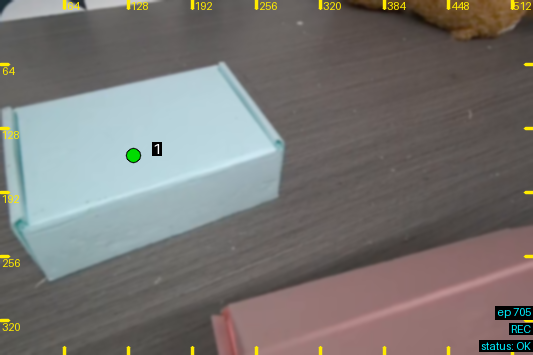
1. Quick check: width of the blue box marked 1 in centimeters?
~11.0 cm.
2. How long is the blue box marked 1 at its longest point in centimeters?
~15.4 cm.
